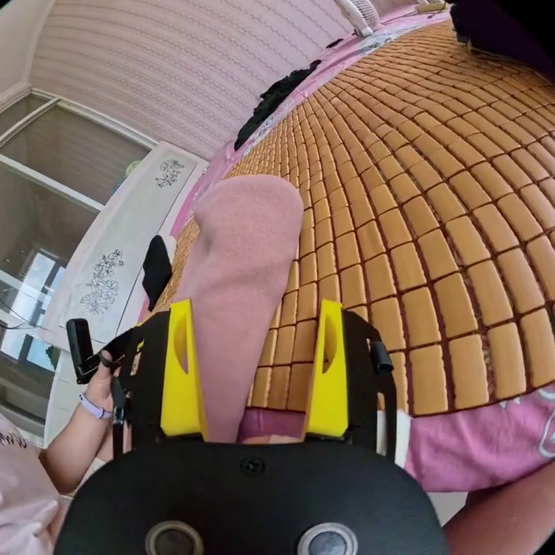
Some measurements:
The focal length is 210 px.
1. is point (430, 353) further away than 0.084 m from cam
yes
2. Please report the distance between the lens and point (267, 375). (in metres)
~0.21 m
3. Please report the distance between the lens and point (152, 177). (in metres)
~1.61 m
